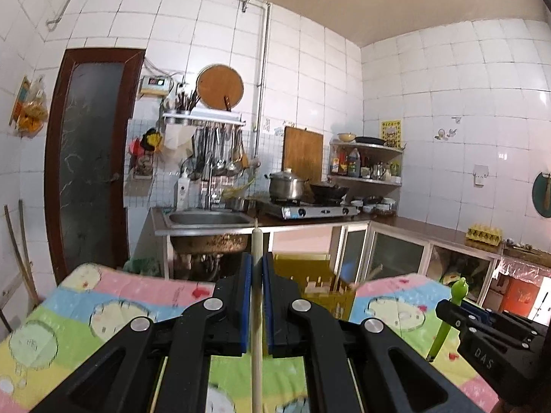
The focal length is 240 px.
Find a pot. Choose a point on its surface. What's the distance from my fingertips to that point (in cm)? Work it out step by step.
Where the fingertips would meet: pixel (255, 263), depth ≈ 13.1 cm
Pot: pixel (286, 185), depth ≈ 150.2 cm
Ahead = object depth - fingertip depth = 150.2 - 13.1 = 137.1 cm
Right of the fingertips ≈ 19.6 cm
Down from the fingertips ≈ -14.1 cm
Straight-line distance = √(ahead² + right² + down²) = √(137.1² + 19.6² + (-14.1)²) = 139.2 cm
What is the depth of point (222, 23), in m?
1.48
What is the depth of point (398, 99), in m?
1.90
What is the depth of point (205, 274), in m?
1.53
